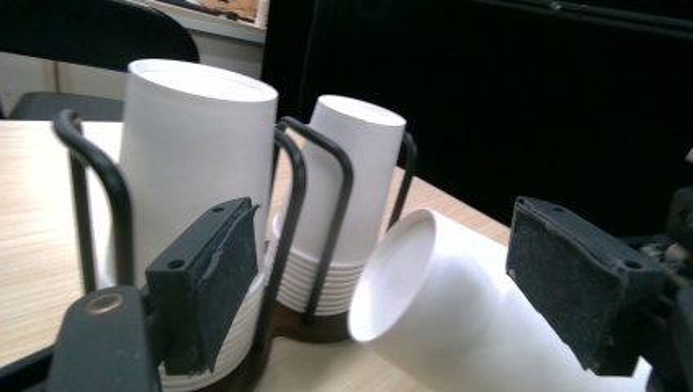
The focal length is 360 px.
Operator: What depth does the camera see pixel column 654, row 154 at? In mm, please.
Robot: Approx. 878 mm.
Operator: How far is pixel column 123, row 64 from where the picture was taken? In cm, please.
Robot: Approx. 86.3 cm.
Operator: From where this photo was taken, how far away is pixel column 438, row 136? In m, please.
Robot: Approx. 1.252 m.
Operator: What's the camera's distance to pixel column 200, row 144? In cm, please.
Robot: Approx. 12.2 cm.
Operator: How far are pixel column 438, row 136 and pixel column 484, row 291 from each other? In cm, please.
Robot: Approx. 119.9 cm.
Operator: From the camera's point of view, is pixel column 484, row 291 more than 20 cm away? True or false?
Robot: False.
